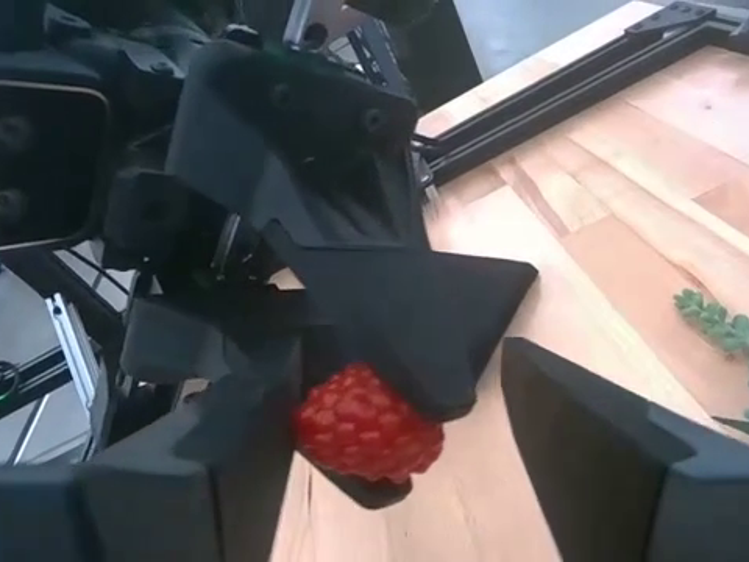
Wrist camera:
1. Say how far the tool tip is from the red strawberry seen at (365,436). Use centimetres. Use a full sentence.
Measured at the fingertips, my distance to the red strawberry seen at (365,436) is 2.4 centimetres.
